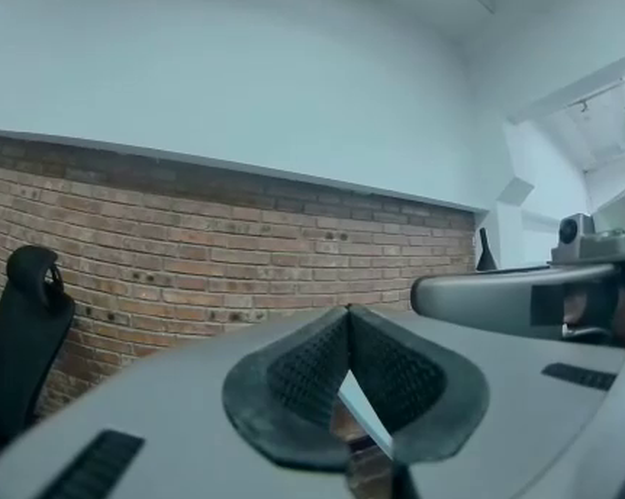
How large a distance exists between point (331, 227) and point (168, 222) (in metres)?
0.69

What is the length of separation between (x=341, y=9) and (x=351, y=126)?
0.94m

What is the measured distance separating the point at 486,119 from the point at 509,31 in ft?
2.80

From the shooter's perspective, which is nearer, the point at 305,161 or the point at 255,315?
the point at 305,161

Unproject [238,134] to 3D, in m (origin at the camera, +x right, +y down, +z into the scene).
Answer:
(-0.298, -0.428, 0.756)

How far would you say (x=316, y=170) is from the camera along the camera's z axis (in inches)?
33.53

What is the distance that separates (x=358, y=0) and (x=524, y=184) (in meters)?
1.84

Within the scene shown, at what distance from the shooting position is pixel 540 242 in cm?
176.7

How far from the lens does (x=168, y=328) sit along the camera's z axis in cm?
82.4

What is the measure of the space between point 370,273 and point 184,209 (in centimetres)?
88.1

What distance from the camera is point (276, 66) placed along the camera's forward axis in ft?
2.56

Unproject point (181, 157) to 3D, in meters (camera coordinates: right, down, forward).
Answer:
(-0.503, -0.320, 0.730)

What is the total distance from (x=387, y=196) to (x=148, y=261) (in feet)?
3.78

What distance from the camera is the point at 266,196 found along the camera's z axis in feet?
3.05

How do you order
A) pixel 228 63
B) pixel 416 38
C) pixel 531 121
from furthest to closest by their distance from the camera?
pixel 531 121, pixel 416 38, pixel 228 63

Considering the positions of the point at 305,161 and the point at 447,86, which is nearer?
the point at 305,161

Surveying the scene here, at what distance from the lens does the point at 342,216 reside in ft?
3.40

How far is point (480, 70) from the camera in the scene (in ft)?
3.66

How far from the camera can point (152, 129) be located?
66.0 cm

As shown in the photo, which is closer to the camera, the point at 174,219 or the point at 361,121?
the point at 174,219

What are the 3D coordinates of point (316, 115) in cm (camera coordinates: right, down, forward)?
(0.6, -58.5, 84.6)

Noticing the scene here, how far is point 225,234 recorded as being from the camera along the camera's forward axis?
0.89 metres

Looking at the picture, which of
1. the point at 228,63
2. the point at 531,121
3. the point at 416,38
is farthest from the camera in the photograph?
the point at 531,121
